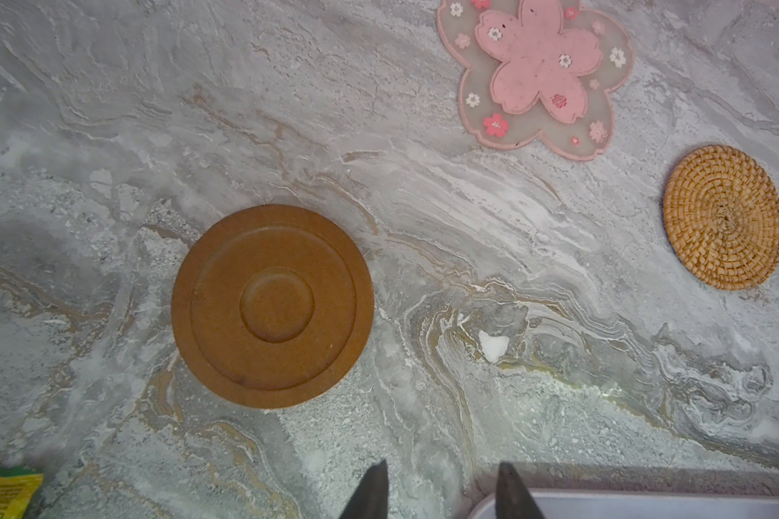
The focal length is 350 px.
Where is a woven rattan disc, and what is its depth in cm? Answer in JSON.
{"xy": [724, 217], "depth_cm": 27.3}
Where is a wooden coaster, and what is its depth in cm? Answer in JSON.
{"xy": [273, 287], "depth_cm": 20.9}
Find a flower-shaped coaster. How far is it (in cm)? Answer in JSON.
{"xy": [542, 51], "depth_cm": 26.5}
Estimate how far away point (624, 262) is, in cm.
25.7
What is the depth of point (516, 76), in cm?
25.8
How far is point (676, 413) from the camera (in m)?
0.251
